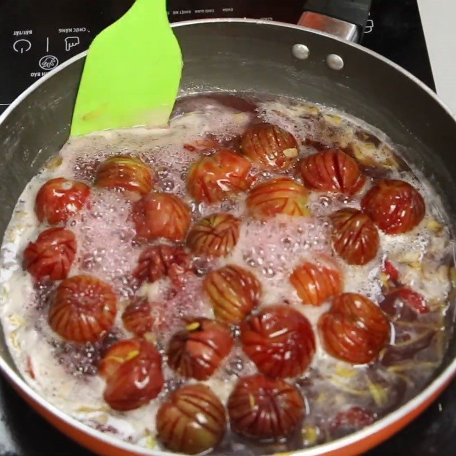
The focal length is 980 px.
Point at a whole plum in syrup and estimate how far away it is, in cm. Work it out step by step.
Location: (265, 408)
Edges: (227, 403), (304, 413)
Size in pixels = sqrt((304 - 227)**2 + (413 - 403)**2) = 78 px
Actual size ~ 4.1 cm
Depth = focal length * actual size / size in pixels = 980 * 4.1 / 78 = 51.5 cm
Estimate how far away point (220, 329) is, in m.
0.547
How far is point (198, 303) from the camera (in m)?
0.573
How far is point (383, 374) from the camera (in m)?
0.554
